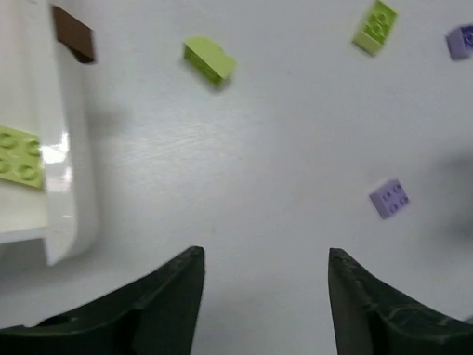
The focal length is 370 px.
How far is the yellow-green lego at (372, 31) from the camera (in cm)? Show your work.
Physical span ≈ 5.6 cm
Endpoints: (363, 49), (388, 6)
Span in the image = sqrt((388 - 363)^2 + (49 - 6)^2) = 50 px
Depth = focal length * physical span / span in the image = 370 * 5.6 / 50 = 41.4 cm
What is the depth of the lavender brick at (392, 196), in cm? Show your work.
Physical span ≈ 3.6 cm
Endpoints: (375, 206), (404, 190)
Span in the image = sqrt((404 - 375)^2 + (206 - 190)^2) = 33 px
Depth = focal length * physical span / span in the image = 370 * 3.6 / 33 = 40.4 cm
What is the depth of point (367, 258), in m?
0.41
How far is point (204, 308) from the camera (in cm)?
35.8
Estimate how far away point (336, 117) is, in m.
0.41
